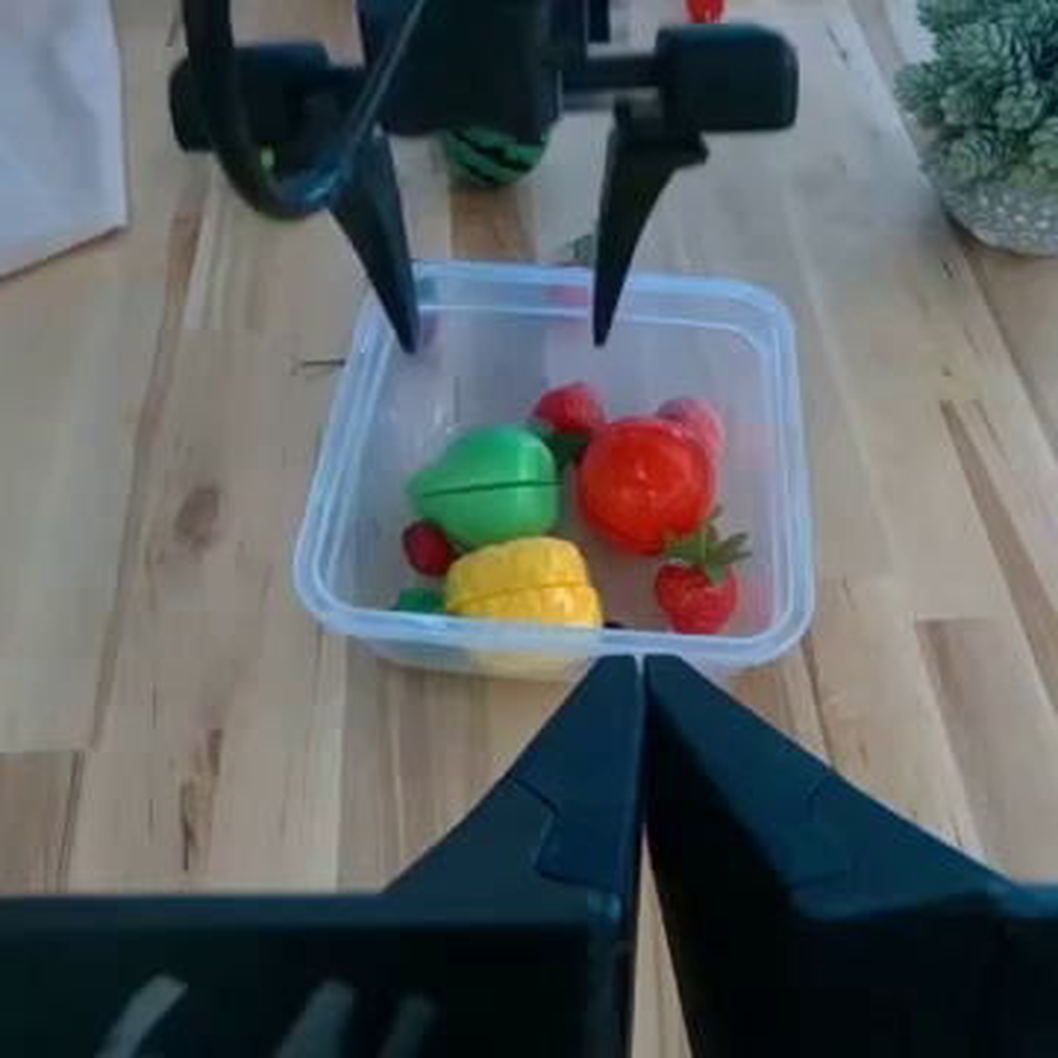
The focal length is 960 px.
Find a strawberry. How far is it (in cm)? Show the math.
Location: (695, 586)
Endpoints: (668, 563), (737, 580)
Size in the image = √((737 − 668)² + (580 − 563)²) = 71 px
Actual size ≈ 2.7 cm
Depth = focal length × actual size / size in the image = 960 × 2.7 / 71 = 36.5 cm
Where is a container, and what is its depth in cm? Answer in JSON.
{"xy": [700, 342], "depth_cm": 40.2}
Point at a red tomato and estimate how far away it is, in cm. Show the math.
Location: (648, 474)
Endpoints: (645, 418), (645, 553)
Size in the image = 553 − 418 = 135 px
Actual size ≈ 5.2 cm
Depth = focal length × actual size / size in the image = 960 × 5.2 / 135 = 37.0 cm
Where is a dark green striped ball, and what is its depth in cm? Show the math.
Location: (477, 166)
Endpoints: (445, 149), (534, 166)
Size in the image = √((534 − 445)² + (166 − 149)²) = 91 px
Actual size ≈ 4.7 cm
Depth = focal length × actual size / size in the image = 960 × 4.7 / 91 = 49.6 cm
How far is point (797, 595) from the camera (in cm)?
31.7
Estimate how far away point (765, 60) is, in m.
0.30
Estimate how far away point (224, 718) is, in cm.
35.0
